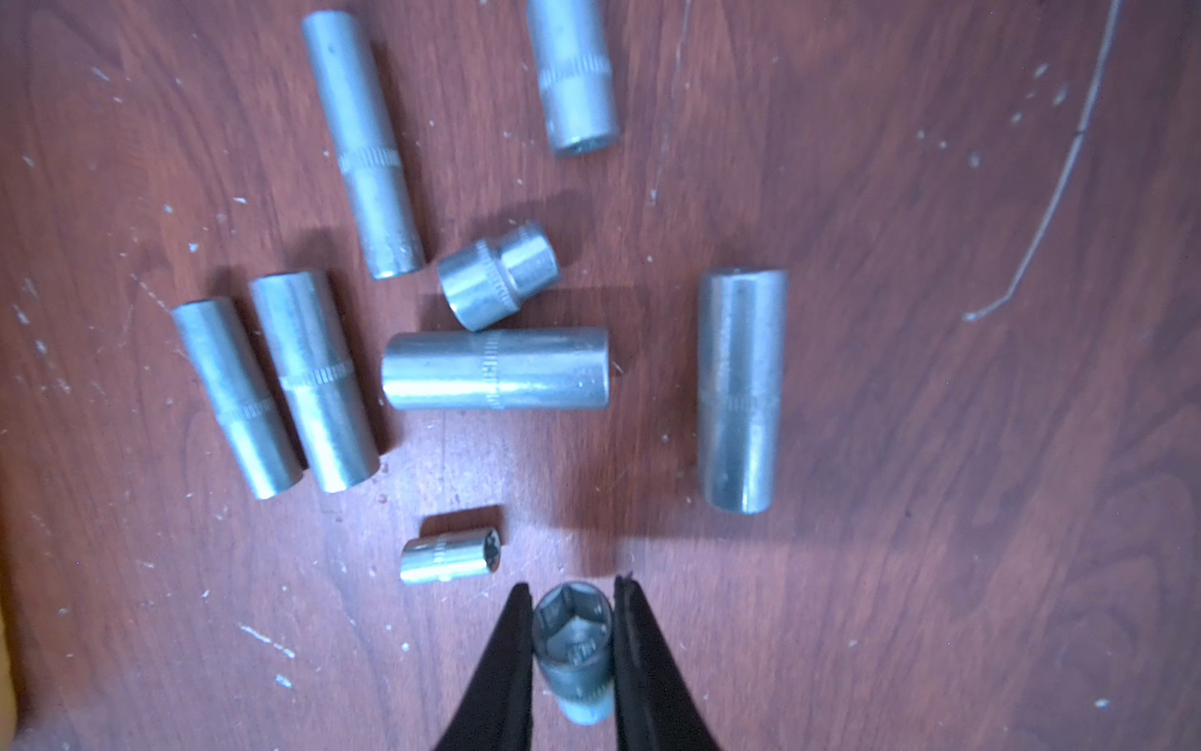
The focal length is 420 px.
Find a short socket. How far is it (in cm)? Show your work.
Pixel: (498, 272)
Edge pixels: (448, 302), (551, 247)
Apparent size = √((551 - 448)² + (302 - 247)²) = 117 px
Actual size ≈ 2.2 cm
Distance from the camera = focal length · actual size / apparent size = 420 · 2.2 / 117 = 7.9 cm
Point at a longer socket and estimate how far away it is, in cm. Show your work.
Pixel: (339, 51)
Edge pixels: (336, 150), (393, 134)
Apparent size = √((393 - 336)² + (150 - 134)²) = 59 px
Actual size ≈ 1.1 cm
Distance from the camera = focal length · actual size / apparent size = 420 · 1.1 / 59 = 7.8 cm
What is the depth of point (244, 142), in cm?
9.3
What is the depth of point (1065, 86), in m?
0.077
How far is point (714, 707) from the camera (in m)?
0.121
